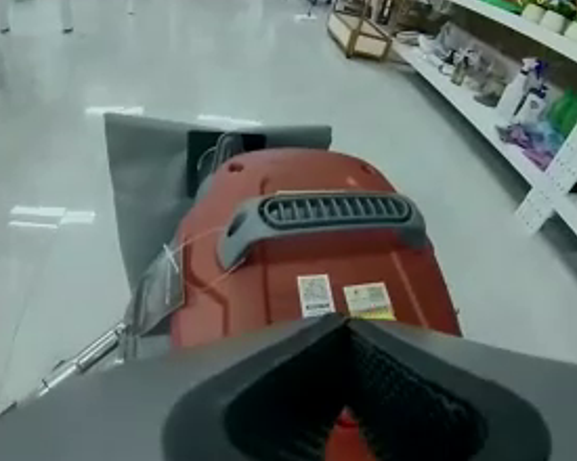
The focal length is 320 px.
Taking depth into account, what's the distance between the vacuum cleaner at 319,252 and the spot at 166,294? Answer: about 10.8 cm
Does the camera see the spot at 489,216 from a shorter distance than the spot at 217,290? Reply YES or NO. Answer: NO
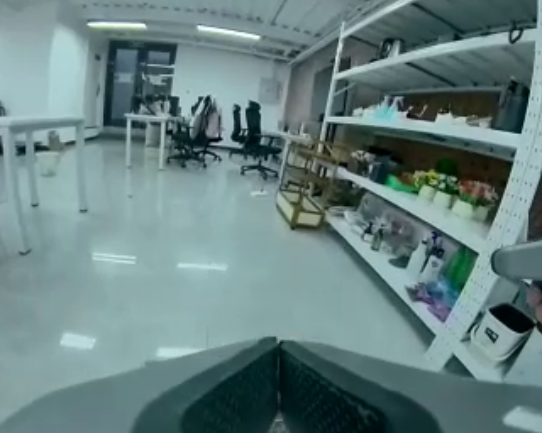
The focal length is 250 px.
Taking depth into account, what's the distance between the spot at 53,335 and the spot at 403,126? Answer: about 195.1 cm
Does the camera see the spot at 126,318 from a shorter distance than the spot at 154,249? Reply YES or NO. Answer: YES
